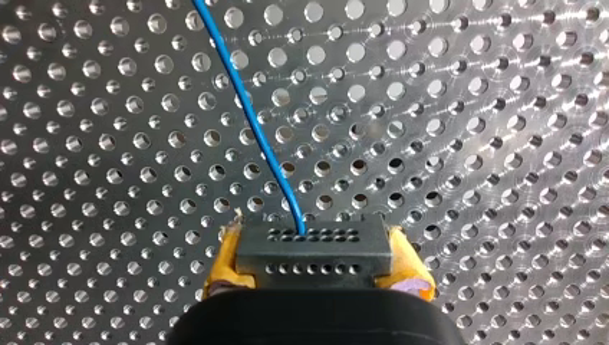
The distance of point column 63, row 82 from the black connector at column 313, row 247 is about 7.6 inches.
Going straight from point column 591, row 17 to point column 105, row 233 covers 11.2 inches.
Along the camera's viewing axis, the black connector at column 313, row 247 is 4.5 inches out.
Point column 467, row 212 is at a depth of 9.5 inches.
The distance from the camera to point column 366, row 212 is 9.7 inches.
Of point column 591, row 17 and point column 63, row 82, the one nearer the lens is point column 591, row 17.
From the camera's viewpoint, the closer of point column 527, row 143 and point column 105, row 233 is point column 527, row 143.
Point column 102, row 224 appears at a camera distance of 10.3 inches.
